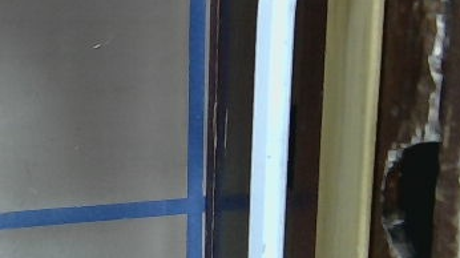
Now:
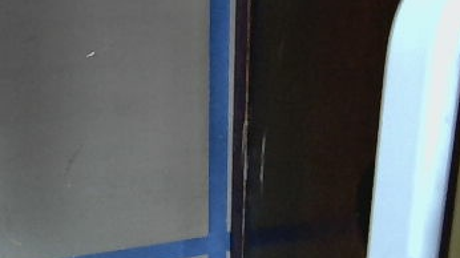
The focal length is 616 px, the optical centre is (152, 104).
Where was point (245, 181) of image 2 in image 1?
[215, 151]
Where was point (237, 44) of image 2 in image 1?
[210, 44]
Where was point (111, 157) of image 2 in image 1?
[110, 128]
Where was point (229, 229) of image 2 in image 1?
[204, 194]
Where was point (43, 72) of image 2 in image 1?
[60, 58]
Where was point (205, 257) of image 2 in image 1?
[184, 215]
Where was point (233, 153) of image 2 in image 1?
[207, 131]
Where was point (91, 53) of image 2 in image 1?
[96, 45]
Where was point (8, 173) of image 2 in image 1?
[30, 135]
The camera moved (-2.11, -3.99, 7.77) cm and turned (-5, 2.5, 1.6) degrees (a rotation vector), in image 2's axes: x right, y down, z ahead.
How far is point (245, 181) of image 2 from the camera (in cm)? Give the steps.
Same point in image 1: (215, 151)
Lens distortion: small
Without the rotation = (215, 151) rotated by (5, -2.5, -1.6) degrees = (188, 96)
Parallax in y = 96 - 181 = -85 px
Pixels from centre = 96 - 104 = -8 px
Depth = (focal length * move down - pixels from centre * move ahead) / parallax = (616 * (-3.99) - (-8) * 7.77) / (-85) = (-2457.84 - (-62.16)) / (-85) = -2395.68 / (-85) = 28.2 cm
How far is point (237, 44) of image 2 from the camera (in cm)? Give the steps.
Same point in image 1: (210, 44)
Lens distortion: small
Without the rotation = (210, 44) rotated by (5, -2.5, -1.6) degrees = (181, -12)
Parallax in x = 181 - 237 = -56 px
Pixels from centre = 181 - 152 = 29 px
Depth = (focal length * move right - pixels from centre * move ahead) / parallax = (616 * (-2.11) - 29 * 7.77) / (-56) = (-1299.76 - 225.33) / (-56) = -1525.09 / (-56) = 27.2 cm
